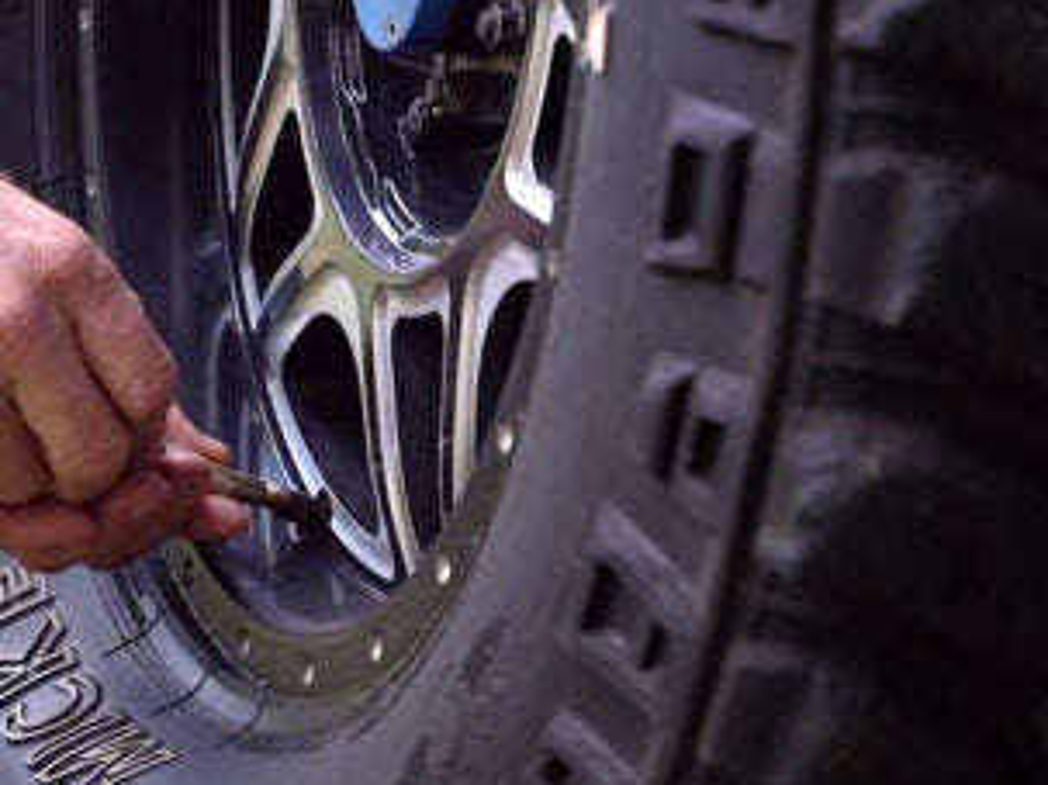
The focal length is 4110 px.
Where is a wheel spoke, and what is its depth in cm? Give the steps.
Location: (357, 378)
Edges: (299, 271), (378, 575)
Apparent size = sqrt((378 - 299)^2 + (575 - 271)^2) = 314 px
Real size: about 12.2 cm
Distance from the camera = focal length * real size / apparent size = 4110 * 12.2 / 314 = 159.7 cm
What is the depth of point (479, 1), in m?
1.48
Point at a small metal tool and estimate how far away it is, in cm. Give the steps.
Location: (274, 499)
Edges: (212, 475), (333, 516)
Apparent size = sqrt((333 - 212)^2 + (516 - 475)^2) = 128 px
Real size: about 4.9 cm
Distance from the camera = focal length * real size / apparent size = 4110 * 4.9 / 128 = 157.3 cm
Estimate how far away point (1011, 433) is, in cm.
112.8
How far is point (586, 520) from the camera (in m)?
1.20
